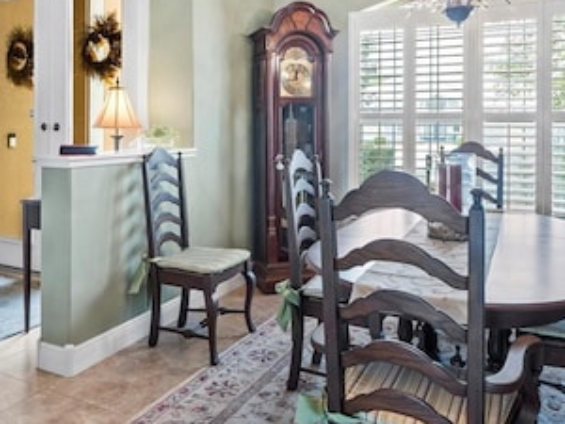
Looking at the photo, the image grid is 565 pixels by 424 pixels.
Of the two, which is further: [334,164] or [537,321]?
[334,164]

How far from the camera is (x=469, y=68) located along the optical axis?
377 cm

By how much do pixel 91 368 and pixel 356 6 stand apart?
10.2 ft

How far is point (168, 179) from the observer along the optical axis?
323 cm

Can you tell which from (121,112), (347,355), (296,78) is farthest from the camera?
(296,78)

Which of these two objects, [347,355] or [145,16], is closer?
[347,355]

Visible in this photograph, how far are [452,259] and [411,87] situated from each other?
7.41 ft

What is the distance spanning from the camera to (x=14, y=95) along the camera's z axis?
445 centimetres

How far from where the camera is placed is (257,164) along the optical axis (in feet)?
13.5

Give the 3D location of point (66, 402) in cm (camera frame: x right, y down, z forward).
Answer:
(-99, 84, 258)

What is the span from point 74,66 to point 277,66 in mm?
1649

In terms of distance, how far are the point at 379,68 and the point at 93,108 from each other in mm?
2307

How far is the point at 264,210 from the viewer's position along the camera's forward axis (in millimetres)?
4077

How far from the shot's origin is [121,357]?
3031mm

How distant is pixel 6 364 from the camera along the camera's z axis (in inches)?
116

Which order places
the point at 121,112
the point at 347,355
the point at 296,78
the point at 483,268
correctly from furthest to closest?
1. the point at 296,78
2. the point at 121,112
3. the point at 347,355
4. the point at 483,268

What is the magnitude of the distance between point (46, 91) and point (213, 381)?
281cm

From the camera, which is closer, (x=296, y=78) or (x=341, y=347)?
(x=341, y=347)

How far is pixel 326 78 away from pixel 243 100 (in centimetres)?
67

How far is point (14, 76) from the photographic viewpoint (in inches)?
174

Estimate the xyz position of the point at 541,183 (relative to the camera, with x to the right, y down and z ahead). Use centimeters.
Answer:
(177, -22, 369)

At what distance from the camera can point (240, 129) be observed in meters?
4.02

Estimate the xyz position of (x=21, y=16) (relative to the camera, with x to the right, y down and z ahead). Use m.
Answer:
(-2.24, -1.69, 4.26)
